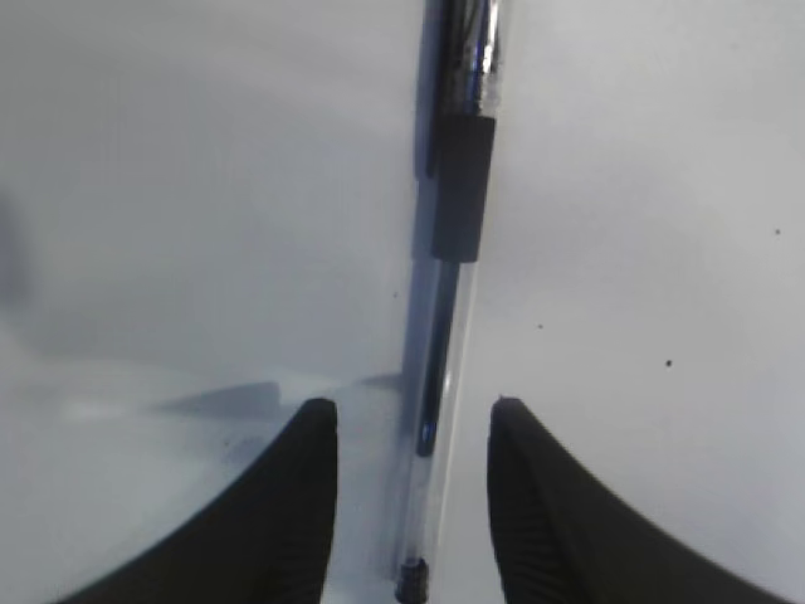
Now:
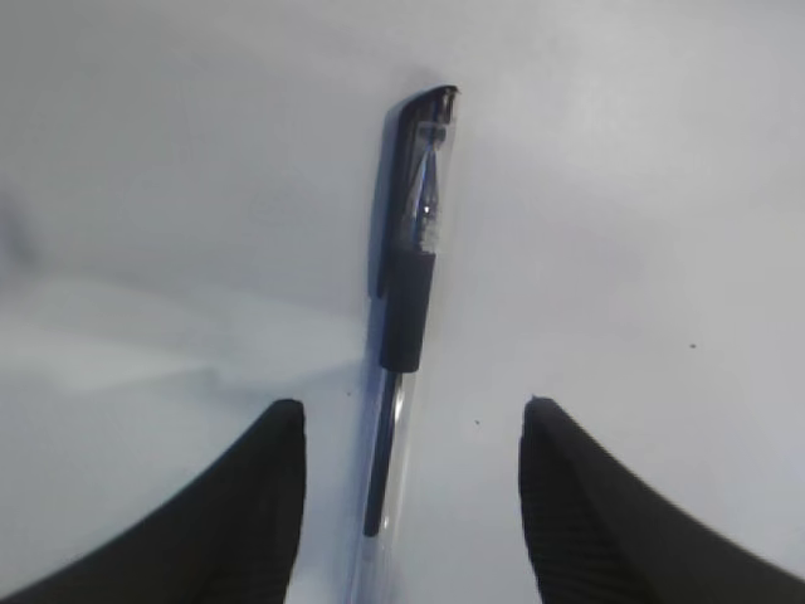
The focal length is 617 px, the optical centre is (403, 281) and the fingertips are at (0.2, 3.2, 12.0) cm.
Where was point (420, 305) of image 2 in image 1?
[479, 181]
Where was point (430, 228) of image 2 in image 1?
[490, 87]
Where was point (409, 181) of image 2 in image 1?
[464, 26]
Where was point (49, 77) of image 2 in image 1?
out of view
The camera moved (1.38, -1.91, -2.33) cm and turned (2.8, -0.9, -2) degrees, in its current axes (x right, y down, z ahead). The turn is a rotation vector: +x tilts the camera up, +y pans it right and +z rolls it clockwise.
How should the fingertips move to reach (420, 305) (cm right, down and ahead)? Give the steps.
Same point in image 1: (479, 181)
Lens distortion: small
Corrected for the turn = (479, 181) rotated by (-2.8, 0.9, 2) degrees = (491, 214)
Shift in y = 214 − 305 = -91 px
Pixels from centre = 214 − 281 = -67 px
Depth = (focal length × move down − pixels from centre × move ahead) ÷ shift = (617 × (-1.91) − (-67) × (-2.33)) ÷ (-91) = (-1178.47 − 156.11) ÷ (-91) = -1334.58 ÷ (-91) = 14.7 cm
Right of the camera = (x − centre x) × depth ÷ focal length = (420 − 403) × 14.7 ÷ 617 = 0.4 cm
Down from the camera = (y − centre y) × depth ÷ focal length = (305 − 281) × 14.7 ÷ 617 = 0.6 cm
Offset = (right, down, depth) − fingertips = (0.4, 0.6, 14.7) − (0.2, 3.2, 12.0) = (0.2, -2.6, 2.7) cm
Is that point where the fingertips would close? no
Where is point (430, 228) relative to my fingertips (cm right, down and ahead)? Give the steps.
Same point in image 1: (490, 87)
Lens distortion: small
Corrected for the turn = (490, 87) rotated by (-2.8, 0.9, 2) degrees = (505, 122)
Shift in y = 122 − 228 = -106 px
Pixels from centre = 122 − 281 = -159 px
Depth = (focal length × move down − pixels from centre × move ahead) ÷ shift = (617 × (-1.91) − (-159) × (-2.33)) ÷ (-106) = (-1178.47 − 370.47) ÷ (-106) = -1548.94 ÷ (-106) = 14.6 cm
Right of the camera = (x − centre x) × depth ÷ focal length = (430 − 403) × 14.6 ÷ 617 = 0.6 cm
Down from the camera = (y − centre y) × depth ÷ focal length = (228 − 281) × 14.6 ÷ 617 = -1.3 cm
Offset = (right, down, depth) − fingertips = (0.6, -1.3, 14.6) − (0.2, 3.2, 12.0) = (0.4, -4.5, 2.6) cm
Is that point where the fingertips would close? no
